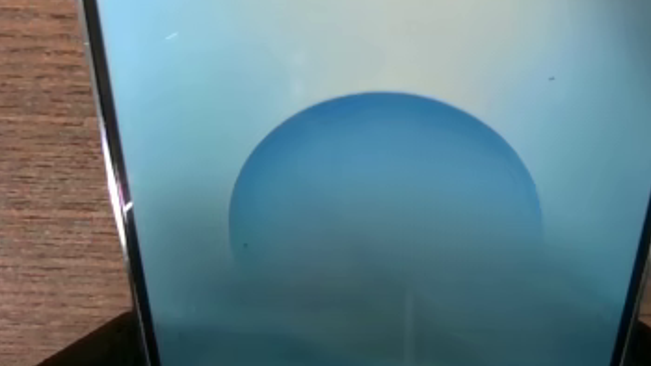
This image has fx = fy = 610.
<question>In this picture, how far from the camera is the phone at x=397, y=116?</question>
<answer>7 centimeters</answer>
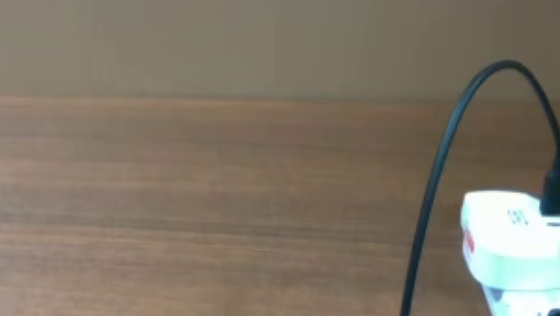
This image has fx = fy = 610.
<question>In this picture, how far from the camera is the socket at x=532, y=240?</question>
<answer>34 centimeters</answer>
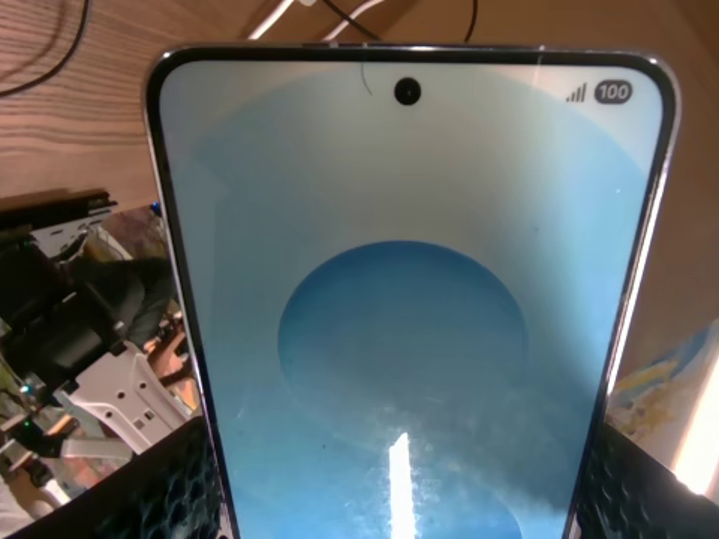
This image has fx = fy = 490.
<question>In this picture, how far from the camera is the phone at x=400, y=270?</question>
<answer>8 centimeters</answer>
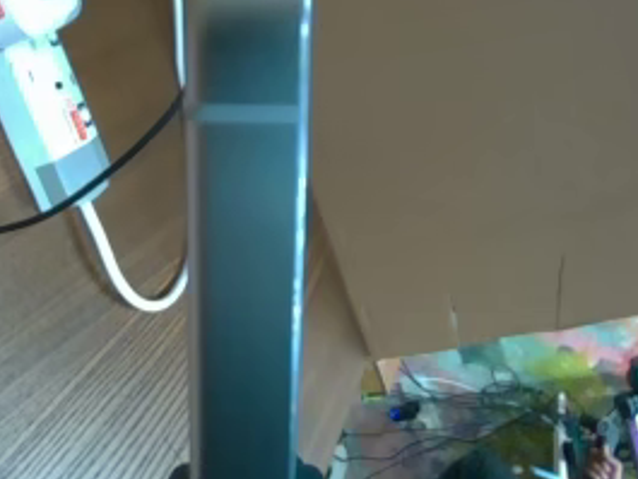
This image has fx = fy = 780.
<question>In this picture, how far from the camera is the spot at x=273, y=376?</question>
<answer>6 centimeters</answer>
